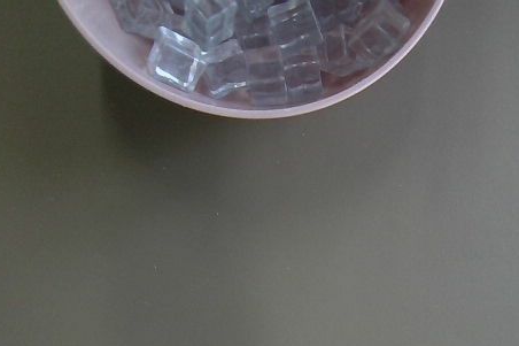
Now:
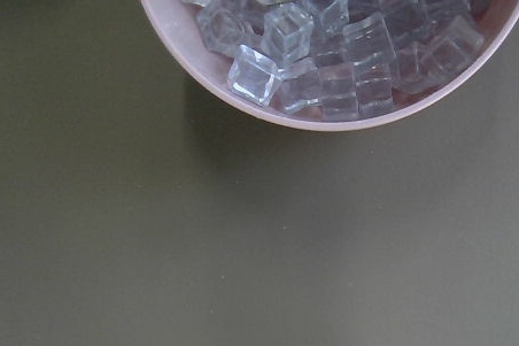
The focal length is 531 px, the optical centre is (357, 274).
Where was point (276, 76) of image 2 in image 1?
[199, 60]
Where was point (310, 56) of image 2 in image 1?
[235, 38]
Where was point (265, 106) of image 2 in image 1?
[190, 91]
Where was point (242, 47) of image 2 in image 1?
[162, 29]
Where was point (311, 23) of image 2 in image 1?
[234, 4]
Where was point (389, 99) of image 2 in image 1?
[318, 82]
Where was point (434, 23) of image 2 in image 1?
[360, 5]
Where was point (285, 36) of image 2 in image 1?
[207, 18]
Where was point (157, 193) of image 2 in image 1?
[79, 183]
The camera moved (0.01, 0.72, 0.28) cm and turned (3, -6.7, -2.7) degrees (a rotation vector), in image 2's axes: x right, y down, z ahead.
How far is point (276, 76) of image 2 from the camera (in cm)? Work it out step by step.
In image 1: (199, 60)
Lens distortion: small
Without the rotation = (199, 60) rotated by (-3, 6.7, 2.7) degrees = (276, 91)
Shift in y = 91 - 76 = 15 px
Pixels from centre = 91 - 274 = -183 px
Depth = (focal length × move down - pixels from centre × move ahead) / shift = (531 × 0.72 - (-183) × 0.28) / 15 = (382.32 - (-51.24)) / 15 = 433.56 / 15 = 28.9 cm
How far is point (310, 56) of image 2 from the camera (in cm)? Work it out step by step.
In image 1: (235, 38)
Lens distortion: small
Without the rotation = (235, 38) rotated by (-3, 6.7, 2.7) degrees = (311, 71)
Shift in y = 71 - 56 = 15 px
Pixels from centre = 71 - 274 = -203 px
Depth = (focal length × move down - pixels from centre × move ahead) / shift = (531 × 0.72 - (-203) × 0.28) / 15 = (382.32 - (-56.84)) / 15 = 439.16 / 15 = 29.3 cm
